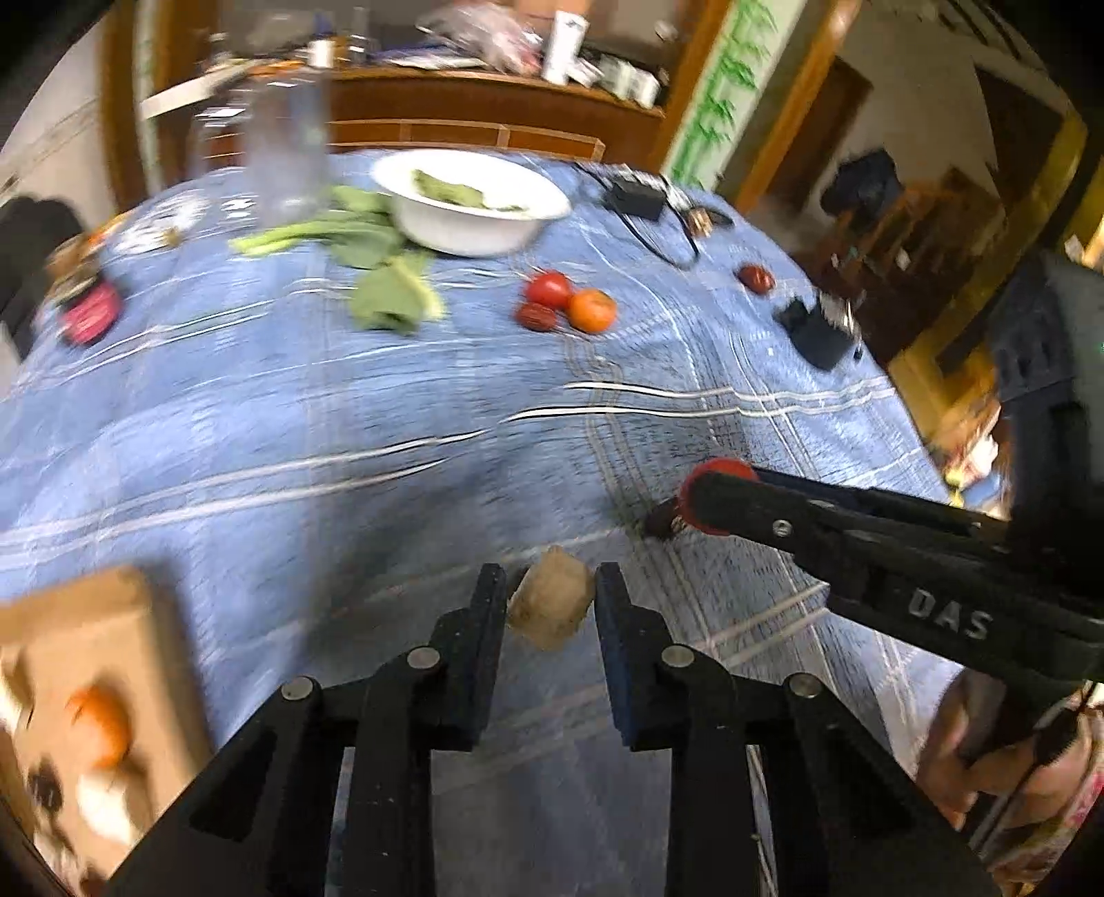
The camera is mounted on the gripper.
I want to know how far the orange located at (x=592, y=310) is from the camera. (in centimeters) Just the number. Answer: 27.0
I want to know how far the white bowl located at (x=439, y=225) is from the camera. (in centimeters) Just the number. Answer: 25.4
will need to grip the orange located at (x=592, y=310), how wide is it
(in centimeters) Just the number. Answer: 3.2
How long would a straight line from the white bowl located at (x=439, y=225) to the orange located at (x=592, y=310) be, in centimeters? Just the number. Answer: 12.3
